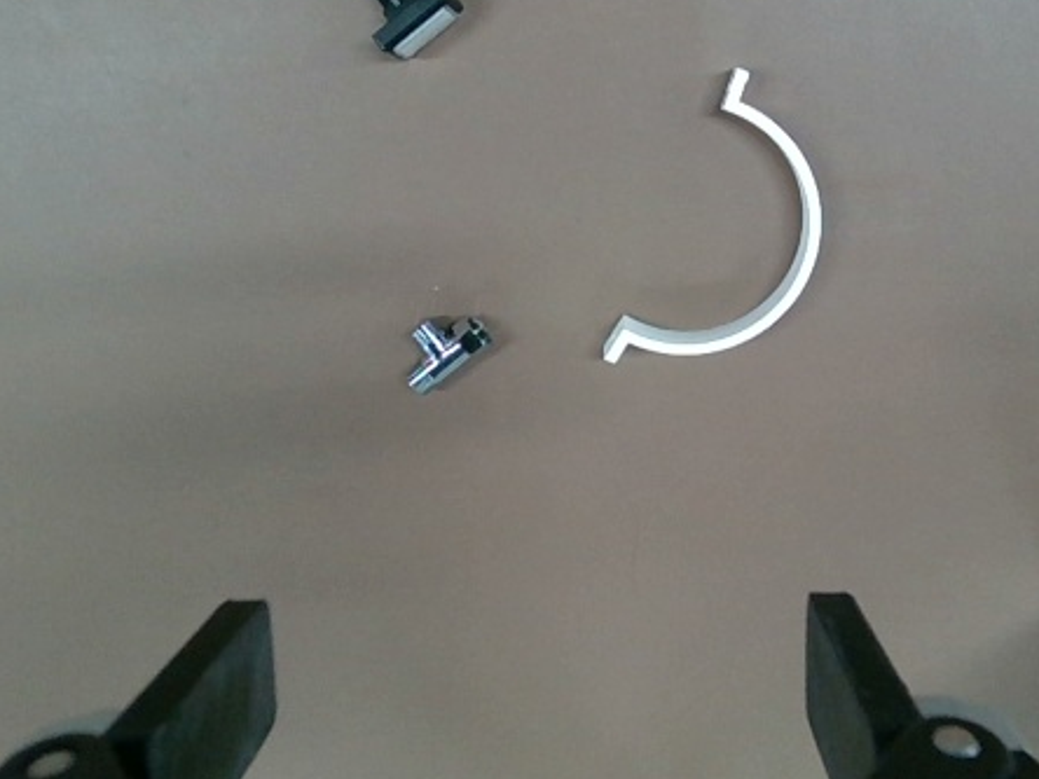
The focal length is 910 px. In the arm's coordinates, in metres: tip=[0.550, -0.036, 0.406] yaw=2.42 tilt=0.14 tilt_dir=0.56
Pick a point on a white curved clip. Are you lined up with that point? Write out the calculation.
White curved clip: pixel (632, 333)
Spot straight below the gripper: (610, 229)
Error right in the picture ~ 0.013 m
Error up in the picture ~ -0.063 m
Picture right, in the arm's axes = (cos(yaw), sin(yaw)) = (cos(2.42), sin(2.42)) = (-0.751, 0.661)
Picture up, in the arm's axes = (-sin(yaw), cos(yaw)) = (-0.661, -0.751)
Move = error right * picture right + error up * picture up = 0.013 * (-0.751, 0.661) + (-0.063) * (-0.661, -0.751) = (0.032, 0.056) m
New position = tip + move = (0.550, -0.036) + (0.032, 0.056) = (0.582, 0.020) m
Length of the move = sqrt(0.032**2 + 0.056**2) = 0.064 m
Lined up (within 0.02 m)? 0.064 >= 0.02, so no
